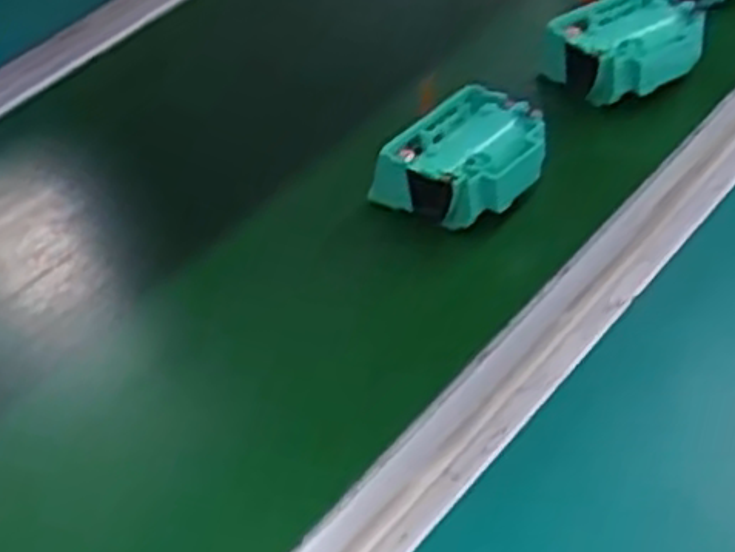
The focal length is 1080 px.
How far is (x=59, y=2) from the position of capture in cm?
98.8

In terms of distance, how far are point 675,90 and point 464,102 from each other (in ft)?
0.422

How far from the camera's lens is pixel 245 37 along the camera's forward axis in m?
0.857

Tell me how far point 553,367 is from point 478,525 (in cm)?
8.6

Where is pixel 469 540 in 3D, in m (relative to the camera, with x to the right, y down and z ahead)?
(0.040, 0.105, 0.430)

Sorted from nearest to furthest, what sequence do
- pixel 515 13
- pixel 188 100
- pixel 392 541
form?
pixel 392 541, pixel 515 13, pixel 188 100

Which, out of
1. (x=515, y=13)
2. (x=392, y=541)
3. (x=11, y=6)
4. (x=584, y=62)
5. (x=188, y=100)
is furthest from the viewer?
(x=11, y=6)

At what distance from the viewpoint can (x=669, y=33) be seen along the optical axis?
611 millimetres

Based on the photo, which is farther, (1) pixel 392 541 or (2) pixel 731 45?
(2) pixel 731 45

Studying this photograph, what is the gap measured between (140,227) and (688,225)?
1.667 feet

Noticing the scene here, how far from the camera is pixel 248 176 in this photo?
0.964 metres

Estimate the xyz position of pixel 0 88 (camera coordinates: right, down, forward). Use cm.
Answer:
(-25.7, -13.1, 75.6)

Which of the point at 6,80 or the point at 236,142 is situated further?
the point at 236,142

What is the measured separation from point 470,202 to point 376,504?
173 mm

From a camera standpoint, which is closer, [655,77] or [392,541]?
[392,541]

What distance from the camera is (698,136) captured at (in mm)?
585

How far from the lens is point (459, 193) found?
53.9 cm

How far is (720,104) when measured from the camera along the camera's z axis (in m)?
0.607

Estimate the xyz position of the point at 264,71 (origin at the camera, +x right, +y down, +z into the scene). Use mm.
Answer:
(-85, -169, 895)

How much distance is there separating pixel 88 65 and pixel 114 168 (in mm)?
109

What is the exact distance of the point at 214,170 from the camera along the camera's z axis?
92.8cm

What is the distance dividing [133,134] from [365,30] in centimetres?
22.5

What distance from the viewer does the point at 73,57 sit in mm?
772
